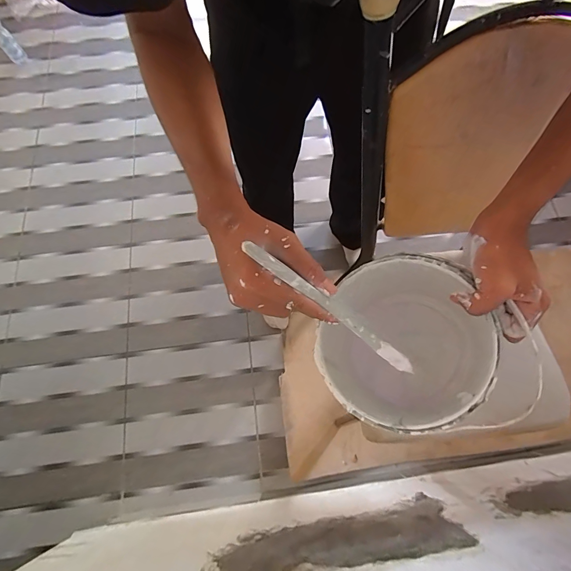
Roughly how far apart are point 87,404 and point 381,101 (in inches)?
47.57

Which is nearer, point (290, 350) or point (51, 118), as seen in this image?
point (290, 350)

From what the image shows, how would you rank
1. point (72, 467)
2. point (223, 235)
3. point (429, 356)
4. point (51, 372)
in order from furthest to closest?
1. point (51, 372)
2. point (72, 467)
3. point (429, 356)
4. point (223, 235)

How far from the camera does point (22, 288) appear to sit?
1263 mm

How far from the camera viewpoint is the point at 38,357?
3.863ft

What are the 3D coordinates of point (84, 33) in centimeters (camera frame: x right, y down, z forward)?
(-103.8, -131.1, 175.6)

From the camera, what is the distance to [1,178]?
1.450m

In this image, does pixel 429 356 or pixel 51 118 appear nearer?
pixel 429 356

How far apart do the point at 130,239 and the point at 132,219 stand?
9.0 centimetres

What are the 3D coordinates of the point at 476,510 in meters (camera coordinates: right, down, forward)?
(0.392, 0.458, 0.668)

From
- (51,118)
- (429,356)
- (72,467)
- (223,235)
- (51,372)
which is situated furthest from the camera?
(51,118)

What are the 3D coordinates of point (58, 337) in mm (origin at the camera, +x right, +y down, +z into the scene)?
(-792, 182, 1196)

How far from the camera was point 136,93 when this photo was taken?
5.163ft

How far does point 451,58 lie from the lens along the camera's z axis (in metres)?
0.380

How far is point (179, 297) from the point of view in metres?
1.210

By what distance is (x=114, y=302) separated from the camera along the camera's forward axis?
4.002 feet

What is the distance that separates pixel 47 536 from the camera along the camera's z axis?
985mm

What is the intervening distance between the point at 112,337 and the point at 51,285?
32.1 centimetres

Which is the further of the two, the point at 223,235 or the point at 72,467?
the point at 72,467

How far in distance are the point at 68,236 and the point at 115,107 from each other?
2.184ft

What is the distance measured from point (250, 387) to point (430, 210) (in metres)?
0.808

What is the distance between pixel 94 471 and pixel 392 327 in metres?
1.037

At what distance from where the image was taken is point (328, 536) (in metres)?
0.641
